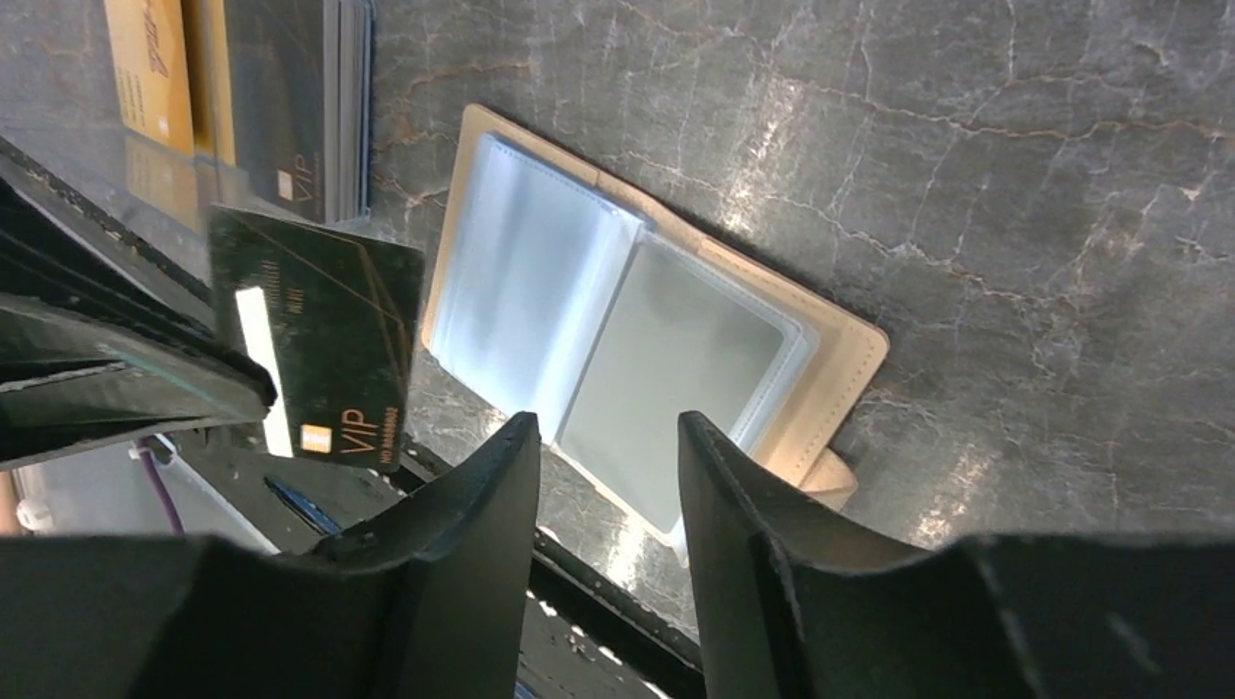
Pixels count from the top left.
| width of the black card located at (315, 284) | 2.1 inches |
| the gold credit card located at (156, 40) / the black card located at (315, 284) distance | 8.9 inches |
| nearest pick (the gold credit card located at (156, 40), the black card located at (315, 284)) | The black card |
